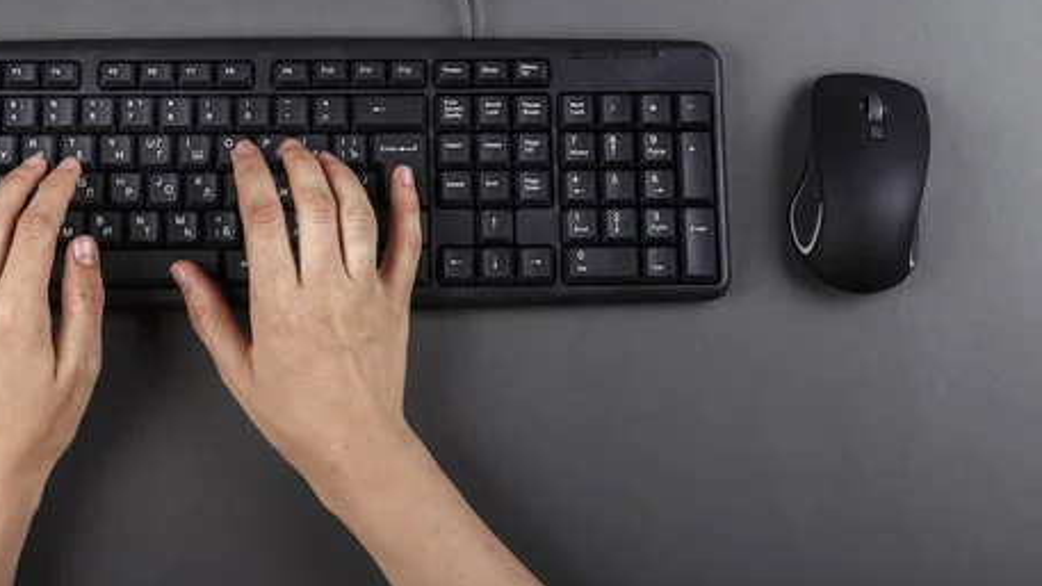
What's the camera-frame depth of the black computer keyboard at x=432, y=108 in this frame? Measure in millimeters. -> 822 millimeters.
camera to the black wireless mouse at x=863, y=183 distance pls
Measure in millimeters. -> I'd say 811 millimeters.
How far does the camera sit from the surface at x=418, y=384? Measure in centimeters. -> Depth: 82.7 centimeters.
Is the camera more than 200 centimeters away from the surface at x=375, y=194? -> No
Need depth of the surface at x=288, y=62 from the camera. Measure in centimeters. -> Approximately 82.1 centimeters.
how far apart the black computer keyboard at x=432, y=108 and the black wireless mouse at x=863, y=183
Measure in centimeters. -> About 21.5 centimeters apart.
